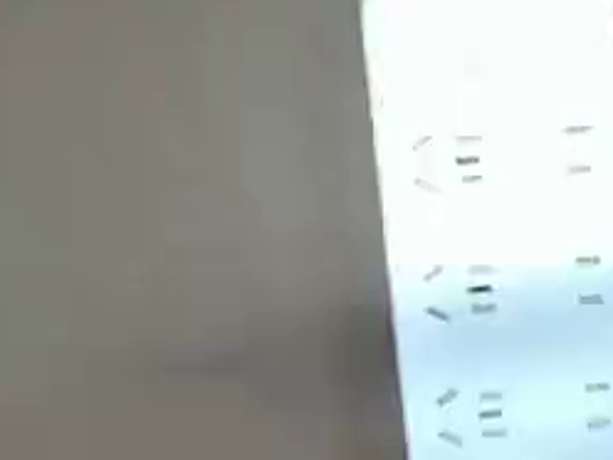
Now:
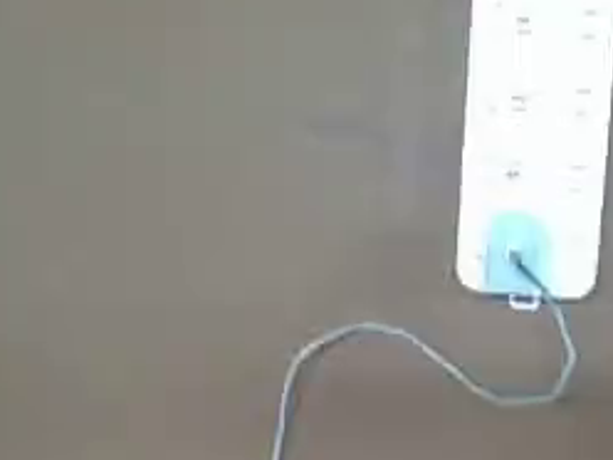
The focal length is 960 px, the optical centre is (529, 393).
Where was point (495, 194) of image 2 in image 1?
[466, 451]
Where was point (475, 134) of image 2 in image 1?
[419, 359]
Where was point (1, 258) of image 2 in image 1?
out of view
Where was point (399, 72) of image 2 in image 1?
[280, 269]
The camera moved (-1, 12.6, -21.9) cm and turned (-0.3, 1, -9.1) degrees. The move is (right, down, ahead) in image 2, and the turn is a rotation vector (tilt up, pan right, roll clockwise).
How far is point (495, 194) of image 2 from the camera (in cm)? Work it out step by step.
In image 1: (466, 451)
Lens distortion: small
Corrected for the turn = (466, 451) rotated by (0.3, -1, 9.1) degrees = (441, 434)
Disparity in y = 434 - 194 = 240 px
Pixels from centre = 434 - 393 = 41 px
Depth = (focal length * move down - pixels from centre * move ahead) / disparity = (960 * 12.6 - 41 * (-21.9)) / 240 = (12096 - (-897.9)) / 240 = 12993.9 / 240 = 54.1 cm
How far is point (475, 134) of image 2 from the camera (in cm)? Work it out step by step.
In image 1: (419, 359)
Lens distortion: small
Corrected for the turn = (419, 359) rotated by (0.3, -1, 9.1) degrees = (409, 336)
Disparity in y = 336 - 134 = 202 px
Pixels from centre = 336 - 393 = -57 px
Depth = (focal length * move down - pixels from centre * move ahead) / disparity = (960 * 12.6 - (-57) * (-21.9)) / 202 = (12096 - 1248.3) / 202 = 10847.7 / 202 = 53.7 cm
